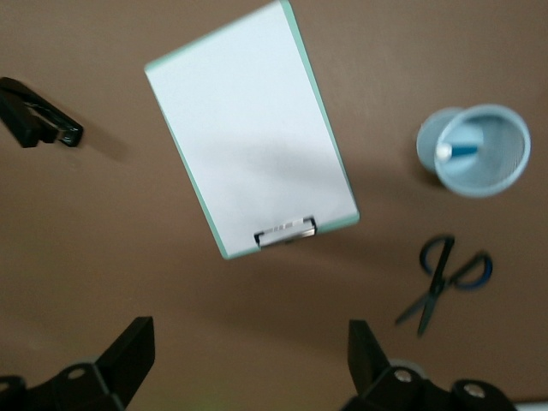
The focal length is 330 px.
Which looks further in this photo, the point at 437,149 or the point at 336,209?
the point at 336,209

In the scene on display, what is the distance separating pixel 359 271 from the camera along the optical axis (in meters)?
0.50

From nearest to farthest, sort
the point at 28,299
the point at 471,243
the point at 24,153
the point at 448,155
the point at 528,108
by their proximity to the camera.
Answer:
the point at 448,155 < the point at 528,108 < the point at 471,243 < the point at 24,153 < the point at 28,299

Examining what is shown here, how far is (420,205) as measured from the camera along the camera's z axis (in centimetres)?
45.6

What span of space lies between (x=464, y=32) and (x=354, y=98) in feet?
0.48

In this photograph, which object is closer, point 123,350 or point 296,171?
point 123,350

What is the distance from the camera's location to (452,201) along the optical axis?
1.466 ft

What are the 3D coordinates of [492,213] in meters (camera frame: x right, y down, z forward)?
(0.291, 0.009, 0.441)

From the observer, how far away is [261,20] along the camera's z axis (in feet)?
1.41

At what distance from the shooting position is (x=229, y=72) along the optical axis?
453 millimetres

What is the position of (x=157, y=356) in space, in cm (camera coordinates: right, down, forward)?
(-21.8, 27.6, 60.8)

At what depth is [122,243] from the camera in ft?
1.83

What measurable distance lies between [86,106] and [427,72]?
0.49 metres

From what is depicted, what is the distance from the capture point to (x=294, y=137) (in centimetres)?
46.0

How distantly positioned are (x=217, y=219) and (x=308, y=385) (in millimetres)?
327

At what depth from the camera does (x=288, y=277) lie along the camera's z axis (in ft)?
1.70

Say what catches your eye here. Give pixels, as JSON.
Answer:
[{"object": "pale blue mesh cup", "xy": [473, 150]}]

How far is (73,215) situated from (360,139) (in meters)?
0.48
